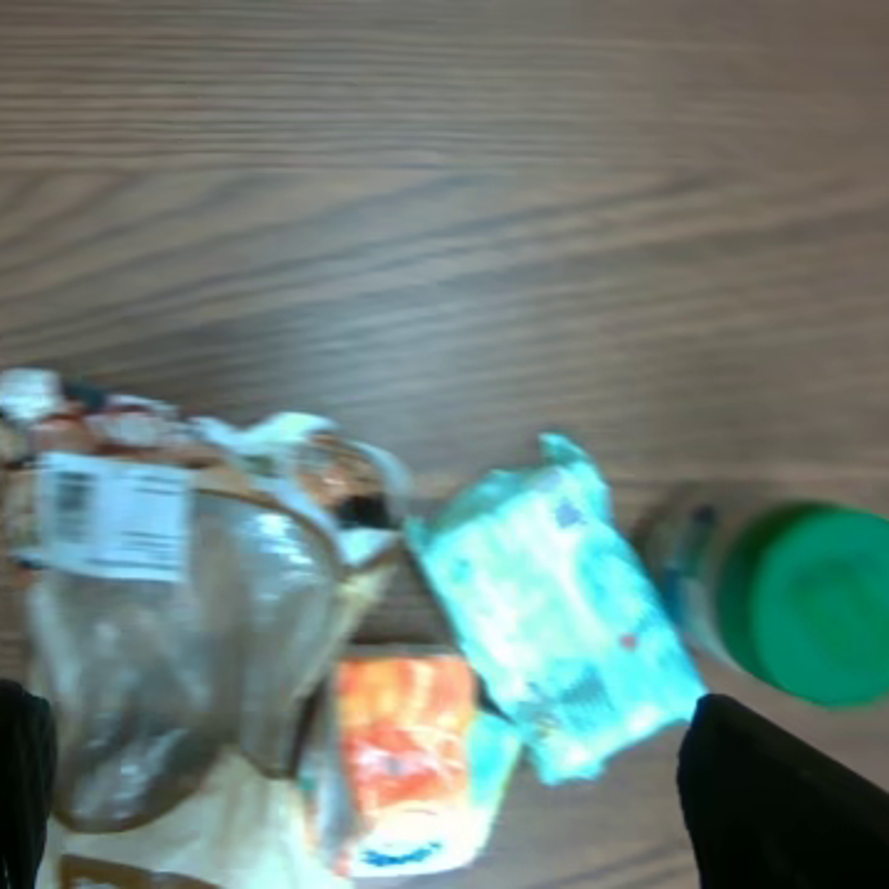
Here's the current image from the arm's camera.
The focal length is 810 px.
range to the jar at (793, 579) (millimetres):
256
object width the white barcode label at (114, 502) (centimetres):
4.9
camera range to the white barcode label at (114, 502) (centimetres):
26.3
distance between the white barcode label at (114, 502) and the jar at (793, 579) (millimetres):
221
